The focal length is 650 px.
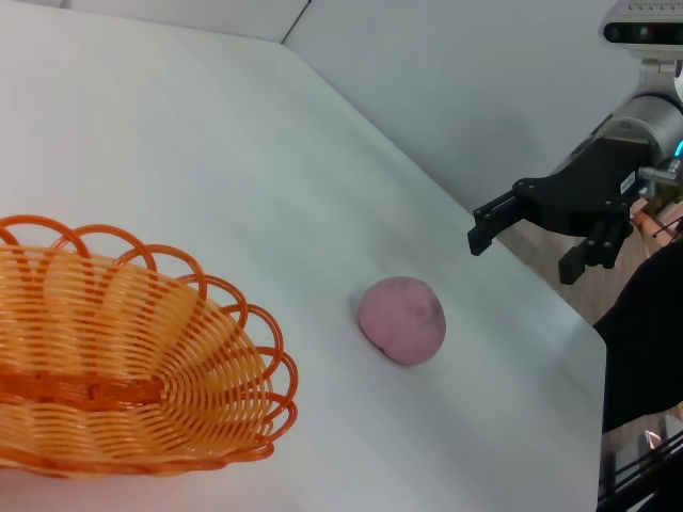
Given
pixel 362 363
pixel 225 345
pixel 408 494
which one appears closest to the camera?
pixel 225 345

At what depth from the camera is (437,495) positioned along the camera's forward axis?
0.384m

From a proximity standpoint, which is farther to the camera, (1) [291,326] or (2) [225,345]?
(1) [291,326]

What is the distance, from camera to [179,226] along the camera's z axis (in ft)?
1.408

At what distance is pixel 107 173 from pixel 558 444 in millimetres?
396

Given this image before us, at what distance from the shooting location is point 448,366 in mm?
508

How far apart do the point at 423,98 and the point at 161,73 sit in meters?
0.368

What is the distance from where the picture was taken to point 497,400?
514 mm

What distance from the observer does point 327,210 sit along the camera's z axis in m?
0.587

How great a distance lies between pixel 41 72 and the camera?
467 mm

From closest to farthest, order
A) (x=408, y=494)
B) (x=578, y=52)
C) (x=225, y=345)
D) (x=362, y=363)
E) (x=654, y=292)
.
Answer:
(x=225, y=345) → (x=408, y=494) → (x=362, y=363) → (x=578, y=52) → (x=654, y=292)

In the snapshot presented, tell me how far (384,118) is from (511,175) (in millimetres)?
181

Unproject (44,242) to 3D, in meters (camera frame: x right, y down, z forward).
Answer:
(-0.152, -0.008, 0.345)

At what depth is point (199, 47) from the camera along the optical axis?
2.284 feet

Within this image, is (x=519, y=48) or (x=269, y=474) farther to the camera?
(x=519, y=48)

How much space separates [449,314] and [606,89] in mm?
369

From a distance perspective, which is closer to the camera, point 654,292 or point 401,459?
point 401,459

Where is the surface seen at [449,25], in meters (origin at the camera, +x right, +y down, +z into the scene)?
(0.140, -0.285, 0.798)

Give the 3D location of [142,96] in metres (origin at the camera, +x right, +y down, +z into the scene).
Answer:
(-0.157, -0.133, 0.535)

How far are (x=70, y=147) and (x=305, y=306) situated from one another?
0.184 m

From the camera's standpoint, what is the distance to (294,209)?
549 millimetres

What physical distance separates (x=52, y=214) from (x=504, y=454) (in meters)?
0.334

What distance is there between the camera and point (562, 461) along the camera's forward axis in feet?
1.655
